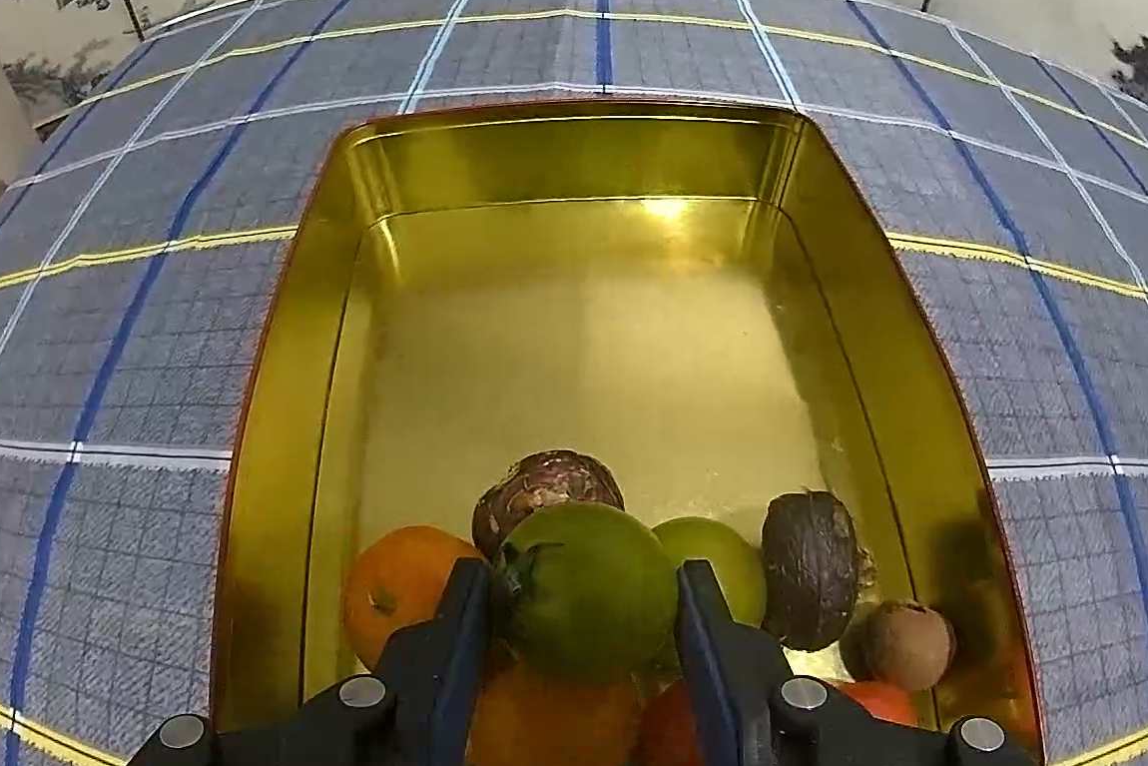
Q: How broad is the green fruit at pixel (590, 591)? In mm, please.
A: About 30 millimeters
Q: If you stretched a string from the reddish fruit at pixel (670, 739) straight to the green fruit at pixel (590, 591), how long would it be? In mm, please.
A: About 46 millimeters
